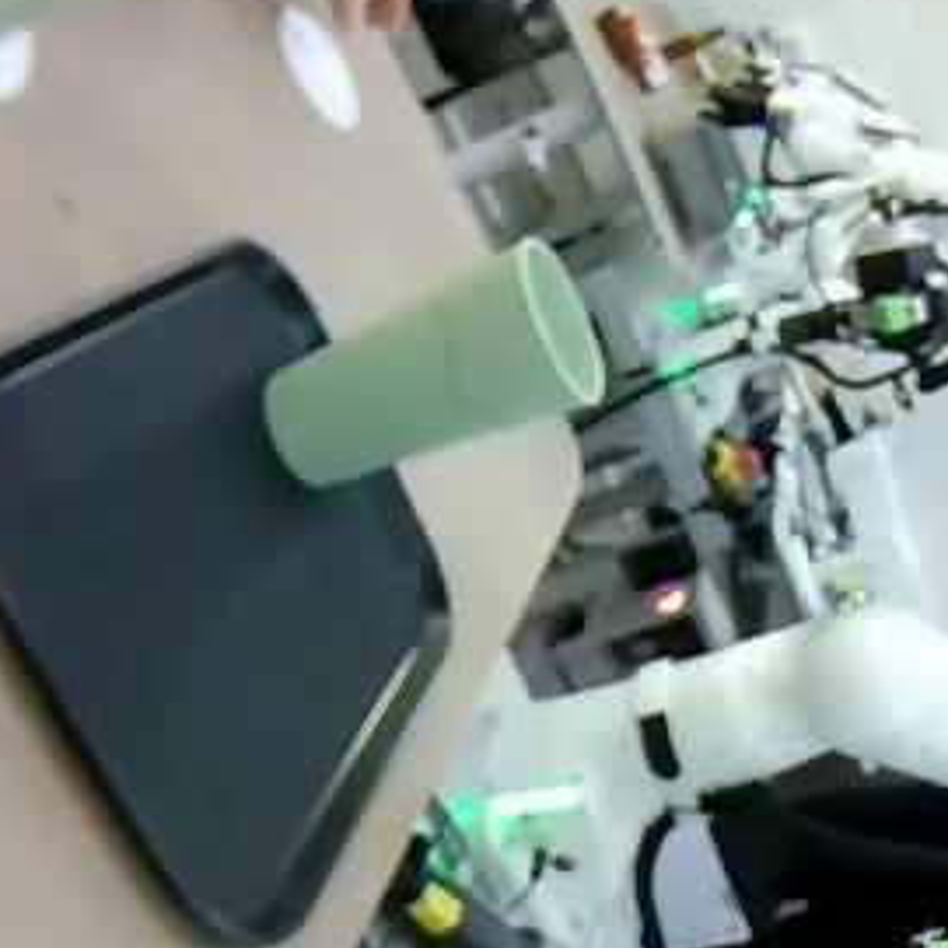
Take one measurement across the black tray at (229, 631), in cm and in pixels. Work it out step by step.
Real size ≈ 26.4 cm
Edges: (80, 316), (344, 845)
Size in pixels = sqrt((344 - 80)^2 + (845 - 316)^2) = 591 px
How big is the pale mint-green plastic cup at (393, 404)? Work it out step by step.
Real size ≈ 17.3 cm
Edges: (285, 459), (585, 308)
Size in pixels = sqrt((585 - 285)^2 + (459 - 308)^2) = 336 px
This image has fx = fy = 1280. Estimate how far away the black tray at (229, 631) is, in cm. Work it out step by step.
Depth = focal length * real size / size in pixels = 1280 * 26.4 / 591 = 57.2 cm
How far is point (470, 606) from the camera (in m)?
0.814
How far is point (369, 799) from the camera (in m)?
0.603
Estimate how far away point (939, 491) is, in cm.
245.1
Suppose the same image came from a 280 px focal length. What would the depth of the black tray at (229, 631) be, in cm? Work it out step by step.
Depth = focal length * real size / size in pixels = 280 * 26.4 / 591 = 12.5 cm
